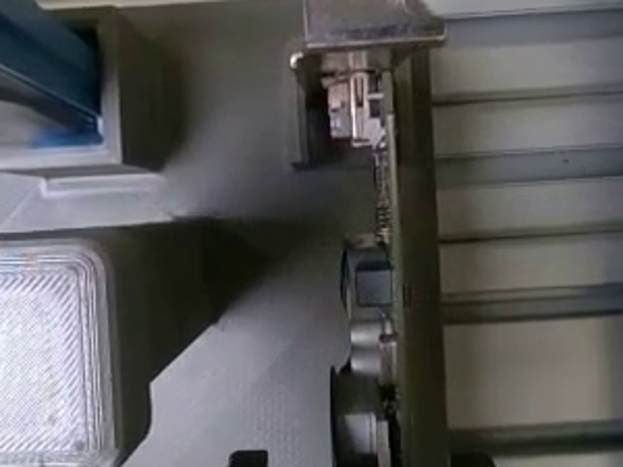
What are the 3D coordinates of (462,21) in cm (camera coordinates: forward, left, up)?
(23.3, -4.3, 6.0)

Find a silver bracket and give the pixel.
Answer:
(366, 9)

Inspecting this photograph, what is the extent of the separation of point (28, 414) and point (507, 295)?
166 mm

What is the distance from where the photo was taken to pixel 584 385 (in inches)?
9.29

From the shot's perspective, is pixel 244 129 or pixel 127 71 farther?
pixel 244 129

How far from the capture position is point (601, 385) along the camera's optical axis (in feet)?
0.773

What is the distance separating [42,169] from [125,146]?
0.024 metres

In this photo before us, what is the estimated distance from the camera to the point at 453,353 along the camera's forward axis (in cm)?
23.7

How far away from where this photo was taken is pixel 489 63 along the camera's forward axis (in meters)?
0.233

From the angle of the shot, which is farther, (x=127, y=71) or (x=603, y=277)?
(x=603, y=277)

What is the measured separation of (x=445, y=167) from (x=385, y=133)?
0.291 ft

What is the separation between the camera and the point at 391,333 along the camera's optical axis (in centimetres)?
15.8

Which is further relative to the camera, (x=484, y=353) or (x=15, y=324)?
(x=484, y=353)

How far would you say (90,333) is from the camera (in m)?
0.095

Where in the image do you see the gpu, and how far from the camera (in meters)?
(401, 281), 0.153 meters

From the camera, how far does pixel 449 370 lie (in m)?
0.237

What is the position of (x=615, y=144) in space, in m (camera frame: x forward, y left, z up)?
(0.233, -0.086, 0.025)

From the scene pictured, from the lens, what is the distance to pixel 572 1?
232mm
